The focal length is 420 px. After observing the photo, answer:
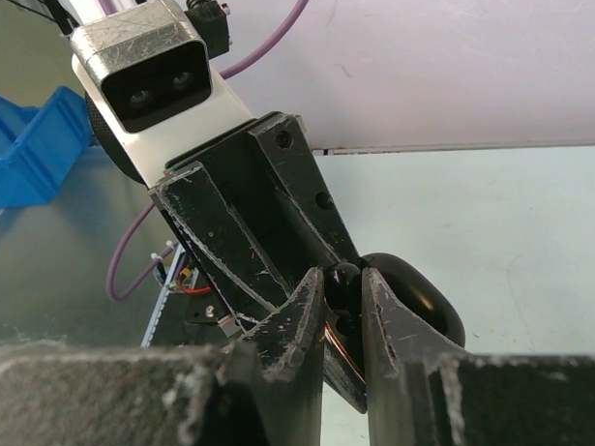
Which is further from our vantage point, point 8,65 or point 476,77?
point 8,65

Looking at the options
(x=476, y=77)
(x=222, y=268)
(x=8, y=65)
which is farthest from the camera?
(x=8, y=65)

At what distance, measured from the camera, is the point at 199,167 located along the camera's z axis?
0.571 feet

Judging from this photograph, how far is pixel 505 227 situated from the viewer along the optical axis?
0.571 m

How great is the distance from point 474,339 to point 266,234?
370 millimetres

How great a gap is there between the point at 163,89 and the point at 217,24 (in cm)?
3.4

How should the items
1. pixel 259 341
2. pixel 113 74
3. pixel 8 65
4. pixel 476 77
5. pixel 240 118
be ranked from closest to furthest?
1. pixel 259 341
2. pixel 113 74
3. pixel 240 118
4. pixel 476 77
5. pixel 8 65

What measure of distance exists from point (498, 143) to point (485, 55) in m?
0.172

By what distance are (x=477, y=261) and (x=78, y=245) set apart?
59.4 cm

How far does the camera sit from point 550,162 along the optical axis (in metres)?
0.645

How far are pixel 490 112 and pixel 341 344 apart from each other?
2.308ft

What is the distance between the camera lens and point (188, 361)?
3.6 centimetres

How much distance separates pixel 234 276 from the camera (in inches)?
6.93

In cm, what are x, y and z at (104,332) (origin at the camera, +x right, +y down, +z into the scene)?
(-24.4, 14.0, 56.0)

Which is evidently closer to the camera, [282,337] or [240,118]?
[282,337]

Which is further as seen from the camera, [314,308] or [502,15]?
[502,15]

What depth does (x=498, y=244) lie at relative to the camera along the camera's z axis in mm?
554

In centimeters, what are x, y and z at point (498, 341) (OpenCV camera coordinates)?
(23.5, 14.0, 46.2)

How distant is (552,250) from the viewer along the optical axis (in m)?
0.532

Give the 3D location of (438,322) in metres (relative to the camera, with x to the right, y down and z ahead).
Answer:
(0.047, 0.033, 0.135)

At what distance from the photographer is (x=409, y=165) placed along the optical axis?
69.0 centimetres

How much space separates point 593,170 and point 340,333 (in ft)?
2.178

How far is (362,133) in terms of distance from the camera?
2.591 feet
